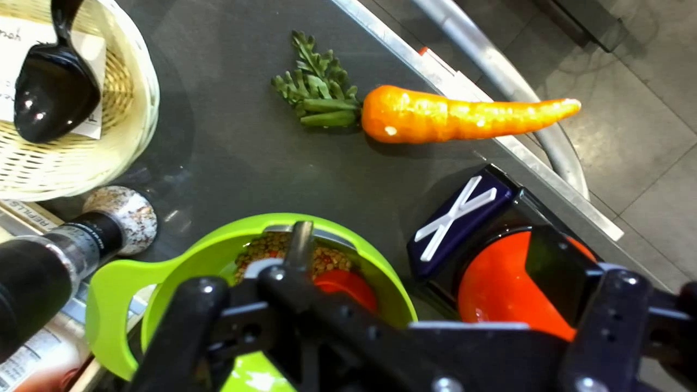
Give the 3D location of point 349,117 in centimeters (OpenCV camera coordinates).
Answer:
(0.0, -5.9, 29.5)

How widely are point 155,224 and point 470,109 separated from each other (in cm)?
27.2

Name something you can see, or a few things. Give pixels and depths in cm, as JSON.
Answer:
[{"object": "spoon", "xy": [54, 97], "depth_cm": 27.8}, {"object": "green bowl", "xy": [377, 261], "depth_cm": 25.6}, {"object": "red-orange dome", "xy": [501, 283], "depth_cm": 23.1}, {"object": "black box", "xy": [462, 218], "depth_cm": 27.8}]

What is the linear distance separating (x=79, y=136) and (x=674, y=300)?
382mm

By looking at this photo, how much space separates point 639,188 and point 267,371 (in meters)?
1.321

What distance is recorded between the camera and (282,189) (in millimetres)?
335

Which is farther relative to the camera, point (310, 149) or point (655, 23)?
point (655, 23)

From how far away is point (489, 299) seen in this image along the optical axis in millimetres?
234

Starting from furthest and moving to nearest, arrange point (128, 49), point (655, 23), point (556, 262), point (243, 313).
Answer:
point (655, 23) → point (128, 49) → point (556, 262) → point (243, 313)

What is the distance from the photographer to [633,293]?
0.106m

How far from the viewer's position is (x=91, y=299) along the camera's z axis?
26.1 centimetres

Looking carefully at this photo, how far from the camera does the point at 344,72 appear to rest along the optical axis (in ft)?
0.949

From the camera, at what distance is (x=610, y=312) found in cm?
9.2

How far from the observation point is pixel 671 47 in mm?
1093

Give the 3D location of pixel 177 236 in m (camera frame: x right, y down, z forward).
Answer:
(-0.151, 0.035, 0.352)

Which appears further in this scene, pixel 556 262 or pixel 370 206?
pixel 370 206

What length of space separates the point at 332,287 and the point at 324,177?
0.089 m

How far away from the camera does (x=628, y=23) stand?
1.083m
